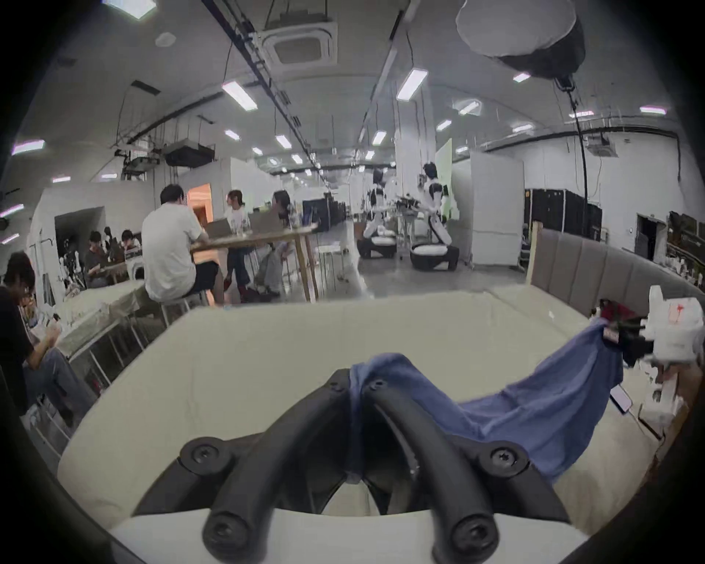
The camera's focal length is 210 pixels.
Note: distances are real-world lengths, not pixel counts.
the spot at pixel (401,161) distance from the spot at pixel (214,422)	6.20 meters
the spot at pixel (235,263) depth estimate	2.26 meters
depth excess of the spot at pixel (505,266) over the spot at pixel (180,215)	1.88 meters
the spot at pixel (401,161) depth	5.07 meters
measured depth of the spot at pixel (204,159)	4.76 meters
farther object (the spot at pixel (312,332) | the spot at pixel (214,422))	the spot at pixel (312,332)
